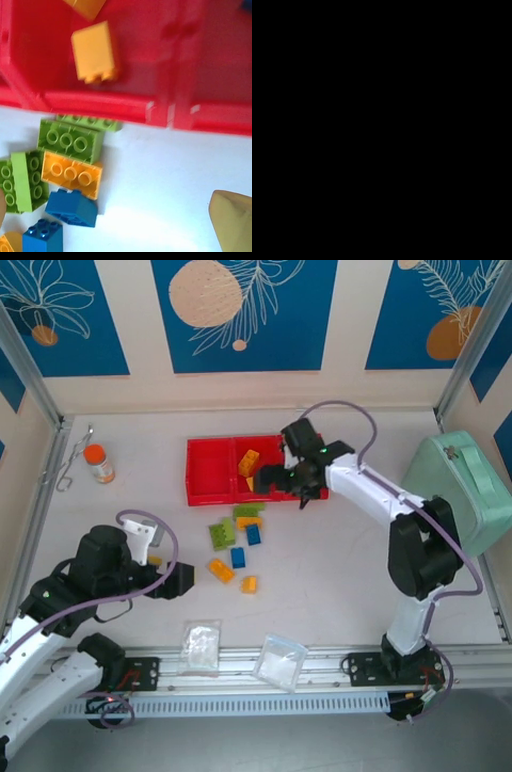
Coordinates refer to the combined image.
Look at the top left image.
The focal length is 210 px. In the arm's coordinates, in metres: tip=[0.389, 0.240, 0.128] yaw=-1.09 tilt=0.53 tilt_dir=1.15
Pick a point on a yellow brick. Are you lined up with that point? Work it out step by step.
Yellow brick: pixel (93, 52)
Going straight down, the gripper lands at: (146, 154)
Gap right in the image ≈ -0.039 m
Gap up in the image ≈ 0.090 m
Image right, in the arm's axes = (cos(yaw), sin(yaw)) = (cos(-1.09), sin(-1.09)) = (0.462, -0.887)
Image up, in the arm's axes = (-sin(yaw), cos(yaw)) = (0.887, 0.462)
Move = gap right × image right + gap up × image up = -0.039 × (0.462, -0.887) + 0.090 × (0.887, 0.462) = (0.062, 0.076) m
Goal = tip + move = (0.389, 0.240) + (0.062, 0.076) = (0.451, 0.316) m
Length of the move = √(0.062² + 0.076²) = 0.098 m
Lined up (within 0.02 m)? 0.098 ≥ 0.02, so no
